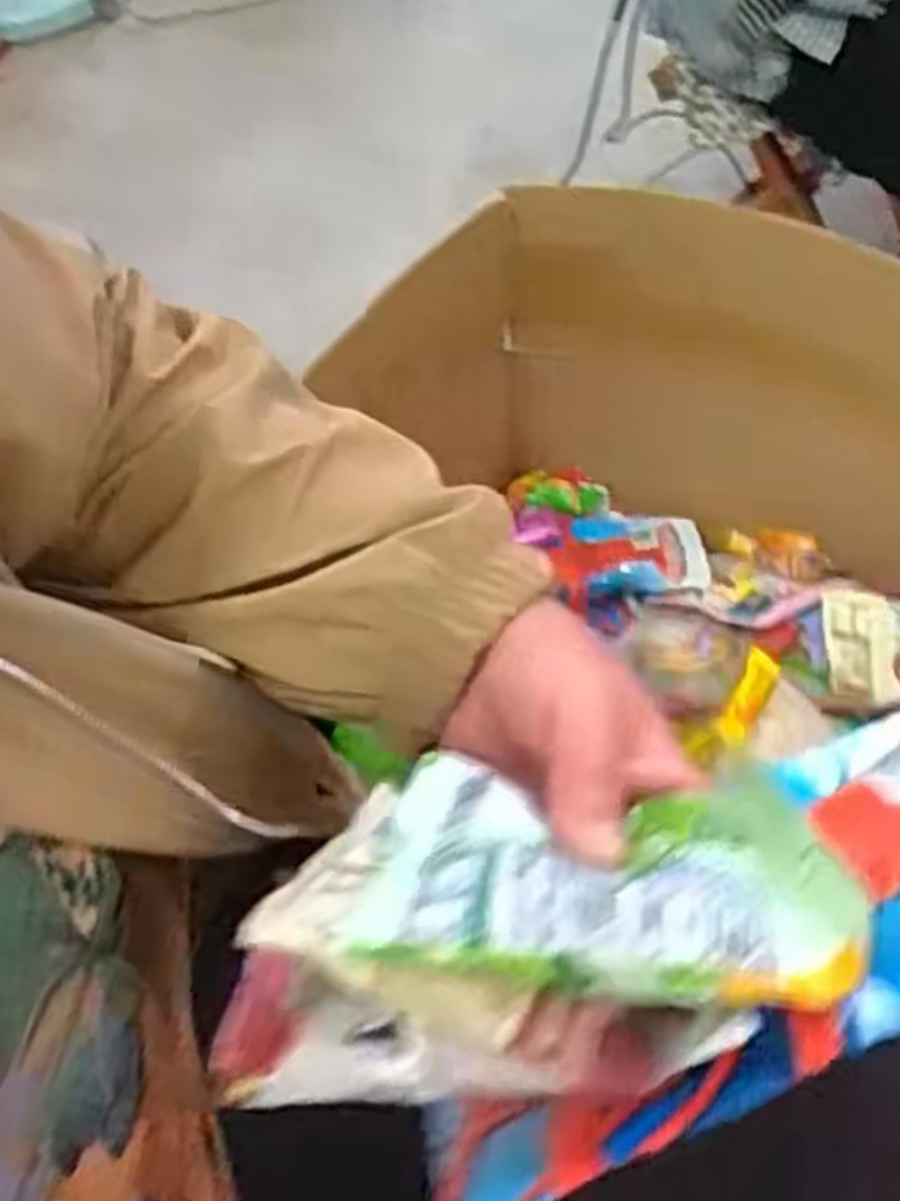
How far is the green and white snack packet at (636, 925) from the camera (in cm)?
30.1
